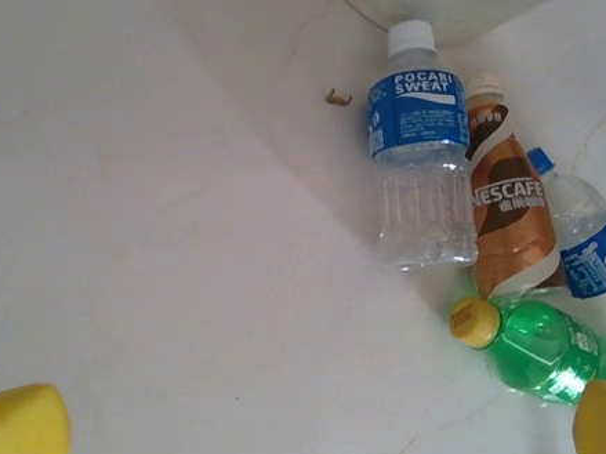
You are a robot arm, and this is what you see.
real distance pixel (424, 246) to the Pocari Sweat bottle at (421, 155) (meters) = 0.054
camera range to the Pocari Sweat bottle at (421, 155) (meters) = 0.321
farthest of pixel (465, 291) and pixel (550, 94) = pixel (550, 94)
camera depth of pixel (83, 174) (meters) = 0.290
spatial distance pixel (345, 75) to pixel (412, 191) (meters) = 0.104
